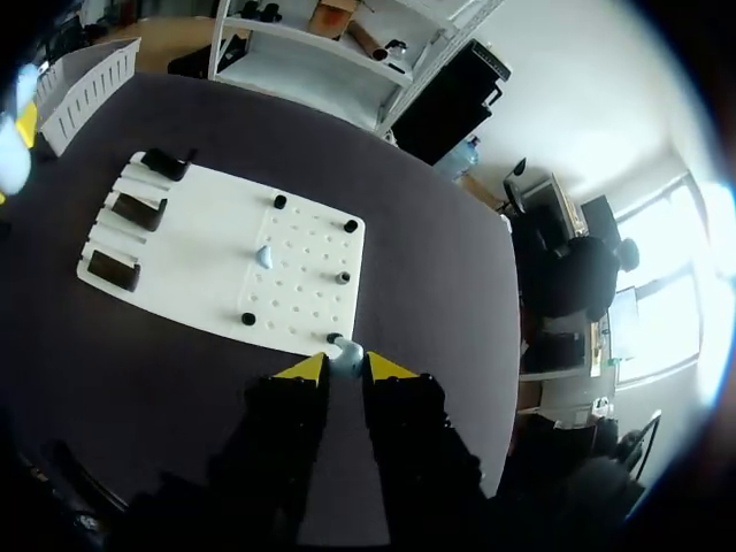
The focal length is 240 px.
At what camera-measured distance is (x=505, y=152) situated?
1627 millimetres

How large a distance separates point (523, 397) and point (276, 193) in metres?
2.434

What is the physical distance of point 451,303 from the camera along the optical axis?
0.320 metres

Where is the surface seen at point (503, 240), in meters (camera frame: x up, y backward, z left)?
(0.060, -0.458, -0.326)

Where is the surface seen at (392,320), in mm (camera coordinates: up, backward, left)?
(-59, -268, -44)

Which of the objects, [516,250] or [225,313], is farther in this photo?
[516,250]

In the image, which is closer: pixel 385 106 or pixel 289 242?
pixel 289 242

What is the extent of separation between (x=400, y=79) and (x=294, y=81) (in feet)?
2.354

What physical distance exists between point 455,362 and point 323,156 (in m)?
0.329

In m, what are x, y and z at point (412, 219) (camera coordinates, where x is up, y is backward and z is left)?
(0.070, -0.334, -0.083)

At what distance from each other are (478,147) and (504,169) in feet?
1.192

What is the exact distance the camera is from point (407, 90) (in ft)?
3.295

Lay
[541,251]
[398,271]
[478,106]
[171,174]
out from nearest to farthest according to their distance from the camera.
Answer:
[171,174] → [398,271] → [478,106] → [541,251]

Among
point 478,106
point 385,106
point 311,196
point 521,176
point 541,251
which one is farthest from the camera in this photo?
point 521,176

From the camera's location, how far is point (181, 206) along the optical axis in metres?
0.190

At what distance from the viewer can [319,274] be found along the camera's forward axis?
0.783 feet

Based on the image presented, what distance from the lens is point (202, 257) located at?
190 millimetres

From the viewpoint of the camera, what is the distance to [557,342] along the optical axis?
5.105 ft

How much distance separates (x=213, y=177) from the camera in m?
0.213

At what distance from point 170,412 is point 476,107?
1689 mm

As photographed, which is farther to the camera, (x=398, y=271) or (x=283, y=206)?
(x=398, y=271)

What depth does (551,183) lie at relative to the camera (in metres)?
1.569

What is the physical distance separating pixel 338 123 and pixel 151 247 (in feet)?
1.024
